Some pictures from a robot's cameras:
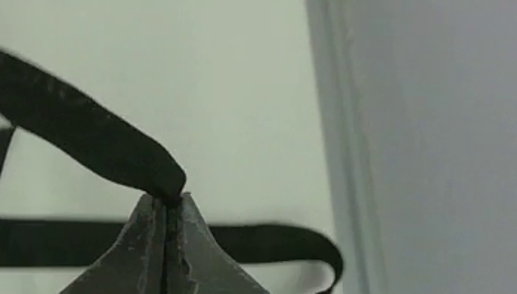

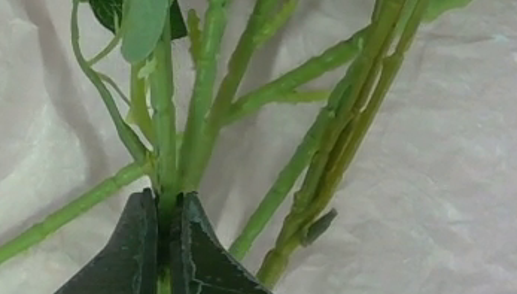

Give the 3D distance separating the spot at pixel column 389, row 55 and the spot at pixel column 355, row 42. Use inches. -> 0.6 in
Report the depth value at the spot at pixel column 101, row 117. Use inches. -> 7.3 in
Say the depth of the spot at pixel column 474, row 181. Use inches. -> 7.5 in
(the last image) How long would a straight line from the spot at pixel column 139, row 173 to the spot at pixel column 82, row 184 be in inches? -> 0.7 in
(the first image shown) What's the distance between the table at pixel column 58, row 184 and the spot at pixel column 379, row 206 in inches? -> 10.7 in
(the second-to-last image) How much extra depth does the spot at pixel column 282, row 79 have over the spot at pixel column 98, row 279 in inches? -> 13.3 in
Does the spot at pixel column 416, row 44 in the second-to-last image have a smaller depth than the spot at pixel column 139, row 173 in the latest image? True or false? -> false
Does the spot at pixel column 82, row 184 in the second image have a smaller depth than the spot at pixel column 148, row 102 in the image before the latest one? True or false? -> true
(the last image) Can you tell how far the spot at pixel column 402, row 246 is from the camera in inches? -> 7.5 in
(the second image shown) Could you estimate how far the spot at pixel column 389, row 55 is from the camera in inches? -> 6.4 in
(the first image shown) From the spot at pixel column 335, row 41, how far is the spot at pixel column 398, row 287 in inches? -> 7.5 in
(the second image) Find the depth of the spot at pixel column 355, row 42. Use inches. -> 6.9 in
